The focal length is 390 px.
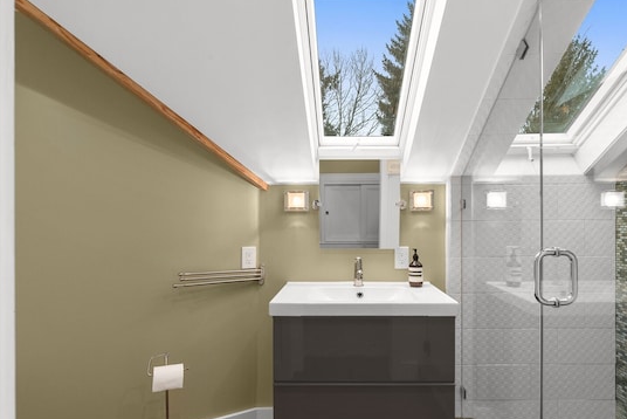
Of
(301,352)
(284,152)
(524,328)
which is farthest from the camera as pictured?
(284,152)

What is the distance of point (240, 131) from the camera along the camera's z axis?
6.34 ft

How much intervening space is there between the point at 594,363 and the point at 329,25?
160 centimetres

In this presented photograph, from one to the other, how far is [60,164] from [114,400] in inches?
42.4

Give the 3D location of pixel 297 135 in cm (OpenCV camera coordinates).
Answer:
(-7, -37, 196)

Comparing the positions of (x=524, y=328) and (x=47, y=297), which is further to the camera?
(x=47, y=297)

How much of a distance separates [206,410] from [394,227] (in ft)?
4.63

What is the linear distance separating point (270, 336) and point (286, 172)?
3.11 feet

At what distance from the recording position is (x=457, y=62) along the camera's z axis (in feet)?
4.98

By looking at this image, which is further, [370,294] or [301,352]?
[370,294]

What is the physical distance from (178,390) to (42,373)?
587 mm

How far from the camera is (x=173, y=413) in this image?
1954 millimetres

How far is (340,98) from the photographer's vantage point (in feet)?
6.83

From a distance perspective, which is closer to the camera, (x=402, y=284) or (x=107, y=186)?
(x=107, y=186)

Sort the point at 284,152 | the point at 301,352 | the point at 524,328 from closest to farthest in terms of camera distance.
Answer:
the point at 524,328 < the point at 301,352 < the point at 284,152

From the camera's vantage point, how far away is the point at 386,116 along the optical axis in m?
2.14

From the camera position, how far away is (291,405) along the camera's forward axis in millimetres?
1667

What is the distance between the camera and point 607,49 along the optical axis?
3.23ft

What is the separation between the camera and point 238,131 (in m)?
1.93

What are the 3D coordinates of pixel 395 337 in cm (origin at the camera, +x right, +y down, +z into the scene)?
(36, 56, 166)

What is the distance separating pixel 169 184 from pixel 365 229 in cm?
107

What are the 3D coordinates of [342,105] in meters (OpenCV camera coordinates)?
(0.16, -0.55, 2.12)

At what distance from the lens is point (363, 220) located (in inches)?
88.5
